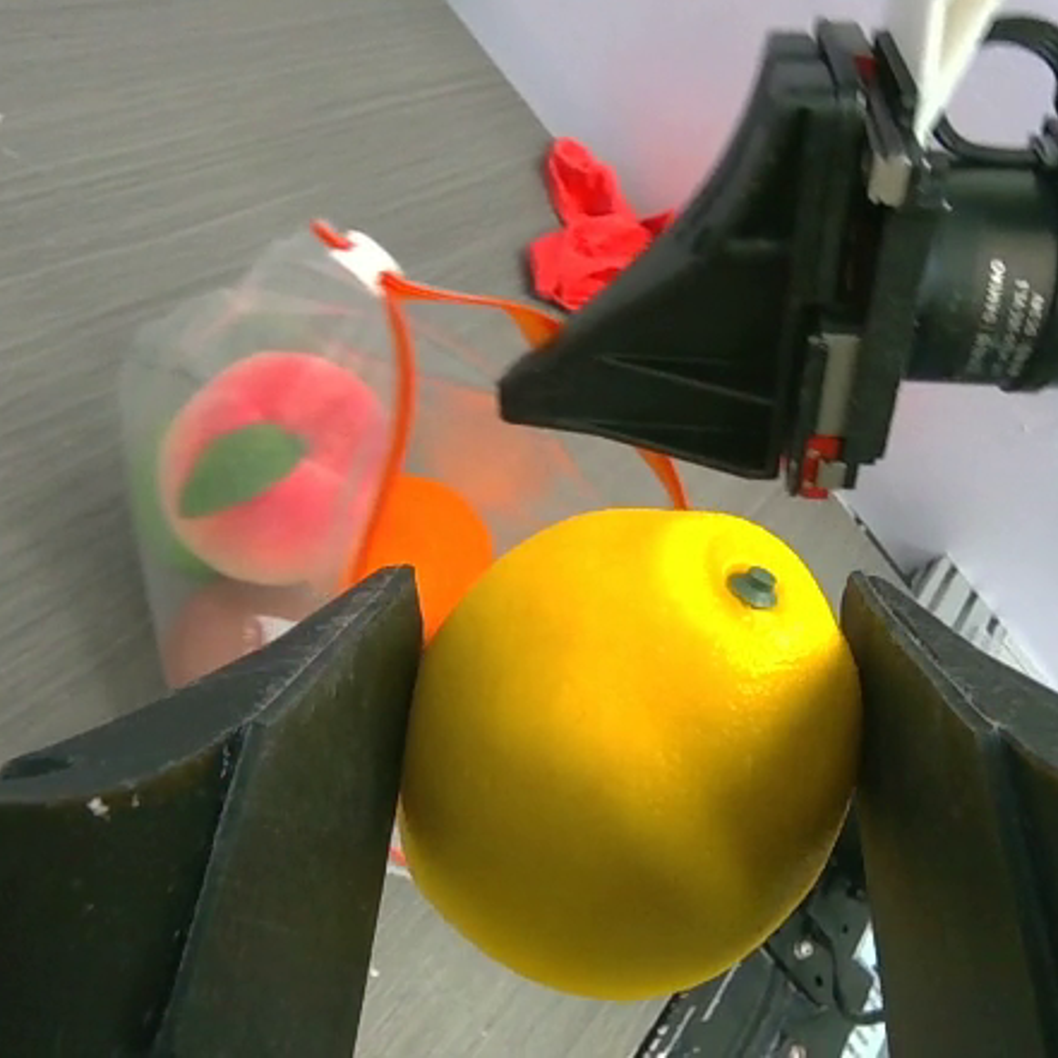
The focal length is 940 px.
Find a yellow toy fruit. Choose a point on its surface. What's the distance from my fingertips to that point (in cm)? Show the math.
Where the fingertips would meet: pixel (622, 593), depth ~ 14.9 cm
Yellow toy fruit: pixel (632, 740), depth ~ 11.1 cm
Ahead = object depth - fingertip depth = 11.1 - 14.9 = -3.8 cm
Right of the fingertips ~ 0.2 cm
Down from the fingertips ~ 1.3 cm
Distance = sqrt(ahead**2 + right**2 + down**2) = sqrt((-3.8)**2 + 0.2**2 + 1.3**2) = 4.0 cm
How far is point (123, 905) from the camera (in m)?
0.062
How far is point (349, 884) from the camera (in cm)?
11.1
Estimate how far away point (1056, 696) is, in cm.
9.5
